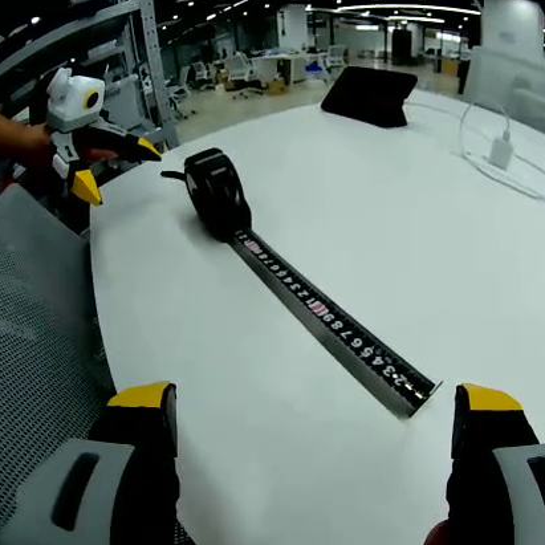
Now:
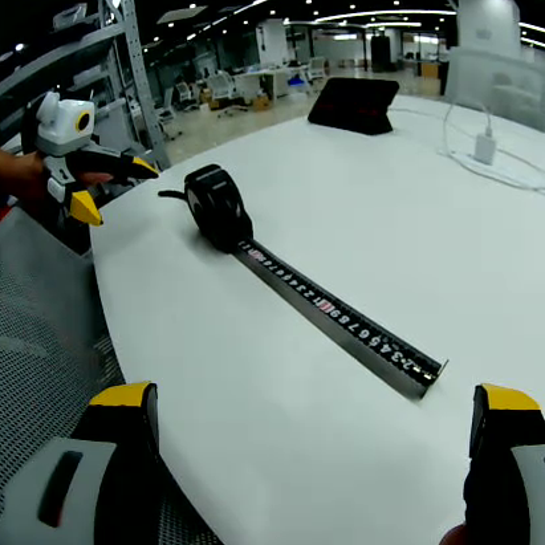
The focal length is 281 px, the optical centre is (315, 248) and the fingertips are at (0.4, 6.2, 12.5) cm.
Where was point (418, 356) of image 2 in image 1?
[412, 373]
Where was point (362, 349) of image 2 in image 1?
[353, 359]
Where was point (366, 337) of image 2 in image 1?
[358, 346]
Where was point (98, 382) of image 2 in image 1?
[87, 369]
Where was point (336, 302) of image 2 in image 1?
[330, 306]
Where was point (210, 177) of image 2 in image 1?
[210, 161]
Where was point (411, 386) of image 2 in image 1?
[401, 404]
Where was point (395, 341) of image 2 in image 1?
[389, 354]
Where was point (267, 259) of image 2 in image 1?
[263, 252]
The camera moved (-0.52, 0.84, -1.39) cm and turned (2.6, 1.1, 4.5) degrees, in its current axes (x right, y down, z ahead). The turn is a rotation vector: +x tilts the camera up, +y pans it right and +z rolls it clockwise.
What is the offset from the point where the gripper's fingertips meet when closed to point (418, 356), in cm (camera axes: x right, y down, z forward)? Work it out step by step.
Match in image 1: (412, 373)
Lens distortion: significant, but it mostly cancels in the depth
With the camera's turn undone = (412, 373) rotated by (-2.6, -1.1, -4.5) degrees = (418, 380)
Disparity in y = 380 − 356 = 24 px
Pixels from centre = 380 − 248 = 132 px
Depth = (focal length × move down − pixels from centre × move ahead) / disparity = (281 × 0.84 − 132 × (-1.39)) / 24 = (236.04 − (-183.48)) / 24 = 419.52 / 24 = 17.5 cm
Right of the camera ≈ 7.1 cm
Down from the camera ≈ 7.5 cm
From the fingertips = (right, down, depth) − fingertips = (7.1, 7.5, 17.5) − (0.4, 6.2, 12.5) = (6.7, 1.3, 5.0) cm
Would closing now pinch that exact spot? no
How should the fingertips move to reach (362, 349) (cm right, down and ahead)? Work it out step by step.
Match in image 1: (353, 359)
Lens distortion: small
With the camera's turn undone = (353, 359) rotated by (-2.6, -1.1, -4.5) degrees = (357, 370)
Disparity in y = 370 − 349 = 21 px
Pixels from centre = 370 − 248 = 122 px
Depth = (focal length × move down − pixels from centre × move ahead) / disparity = (281 × 0.84 − 122 × (-1.39)) / 21 = (236.04 − (-169.58)) / 21 = 405.62 / 21 = 19.3 cm
Right of the camera ≈ 3.4 cm
Down from the camera ≈ 7.3 cm
From the fingertips = (right, down, depth) − fingertips = (3.4, 7.3, 19.3) − (0.4, 6.2, 12.5) = (3.0, 1.1, 6.8) cm
Would closing now pinch that exact spot? no
